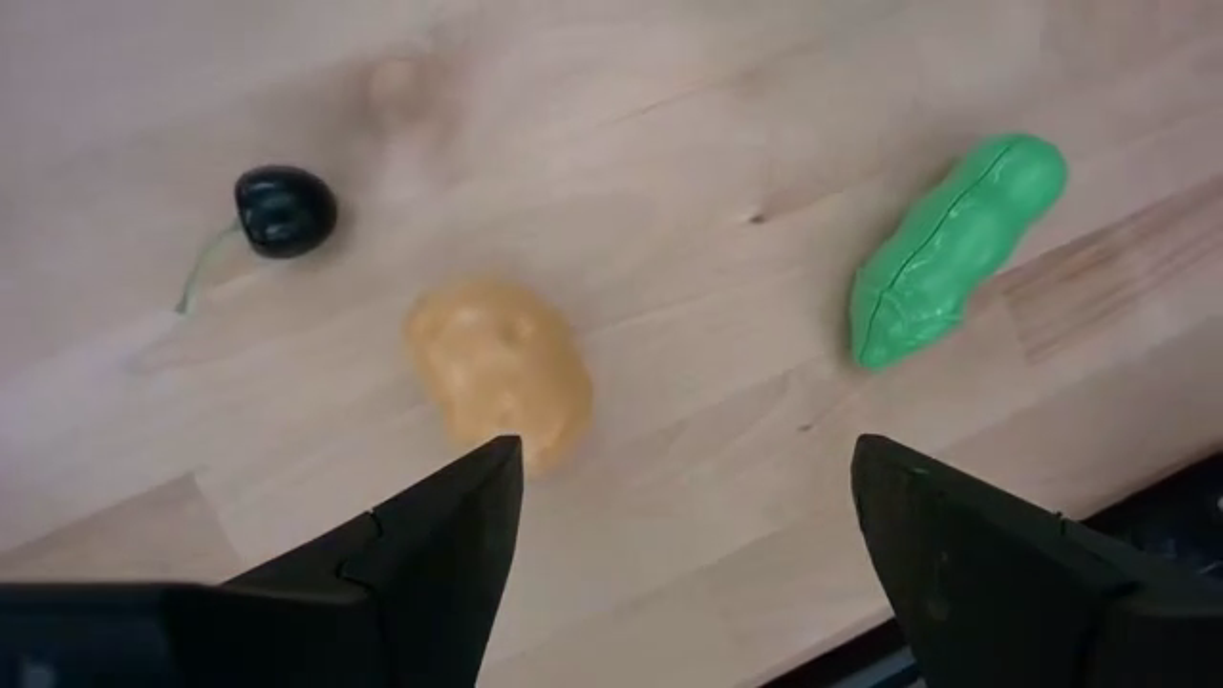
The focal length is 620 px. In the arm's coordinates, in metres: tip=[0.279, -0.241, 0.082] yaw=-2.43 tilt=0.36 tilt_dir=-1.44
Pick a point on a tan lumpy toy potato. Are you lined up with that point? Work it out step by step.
Tan lumpy toy potato: at (490, 341)
Where the gripper would land: (600, 401)
Offset right in the picture ≈ -0.032 m
Offset up in the picture ≈ 0.020 m
Picture right, in the arm's axes = (cos(yaw), sin(yaw)) = (cos(-2.43), sin(-2.43)) = (-0.757, -0.653)
Picture up, in the arm's axes = (-sin(yaw), cos(yaw)) = (0.653, -0.757)
Move = offset right × picture right + offset up × picture up = -0.032 × (-0.757, -0.653) + 0.020 × (0.653, -0.757) = (0.037, 0.006) m
Target = tip + move = (0.279, -0.241) + (0.037, 0.006) = (0.316, -0.235) m
Length of the move = √(0.037² + 0.006²) = 0.037 m
Lined up (within 0.02 m)? 0.037 ≥ 0.02, so no
